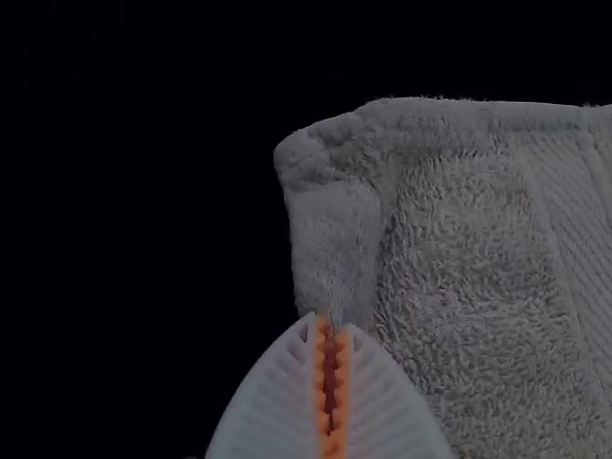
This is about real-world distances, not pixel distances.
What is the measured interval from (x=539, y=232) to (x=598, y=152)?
0.035m

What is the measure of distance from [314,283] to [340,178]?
0.078ft

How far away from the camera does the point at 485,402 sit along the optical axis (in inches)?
4.38

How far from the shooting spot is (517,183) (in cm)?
13.8

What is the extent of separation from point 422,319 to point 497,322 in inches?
0.72

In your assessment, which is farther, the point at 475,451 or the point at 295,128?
the point at 295,128

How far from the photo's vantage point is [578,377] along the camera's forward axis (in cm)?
11.7

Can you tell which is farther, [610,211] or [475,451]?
[610,211]

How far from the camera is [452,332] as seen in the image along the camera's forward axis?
11.6cm

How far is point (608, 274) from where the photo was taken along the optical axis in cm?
12.9

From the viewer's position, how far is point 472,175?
5.42 inches

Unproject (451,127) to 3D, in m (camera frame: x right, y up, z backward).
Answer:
(0.035, 0.024, -0.140)

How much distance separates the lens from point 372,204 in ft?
0.401

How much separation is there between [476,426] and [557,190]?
64 millimetres

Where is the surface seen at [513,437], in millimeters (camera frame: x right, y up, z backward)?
(41, -42, -109)

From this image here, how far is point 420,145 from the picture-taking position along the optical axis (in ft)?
0.441

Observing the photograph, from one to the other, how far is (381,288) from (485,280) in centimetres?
2.4

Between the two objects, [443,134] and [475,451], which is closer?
[475,451]

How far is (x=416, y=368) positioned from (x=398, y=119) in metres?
0.055

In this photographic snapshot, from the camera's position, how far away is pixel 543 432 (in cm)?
11.1

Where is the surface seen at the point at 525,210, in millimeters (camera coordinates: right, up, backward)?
(51, 4, -134)
